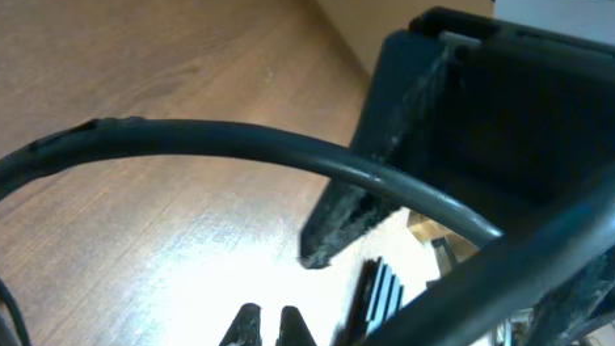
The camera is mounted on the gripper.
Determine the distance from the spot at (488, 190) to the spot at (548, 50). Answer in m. approximately 0.046 meters
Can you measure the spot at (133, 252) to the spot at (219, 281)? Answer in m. approximately 0.085 meters
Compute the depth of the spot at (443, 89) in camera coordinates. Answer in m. approximately 0.140 meters
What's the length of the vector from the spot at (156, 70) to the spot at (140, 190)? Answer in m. approximately 0.132 meters
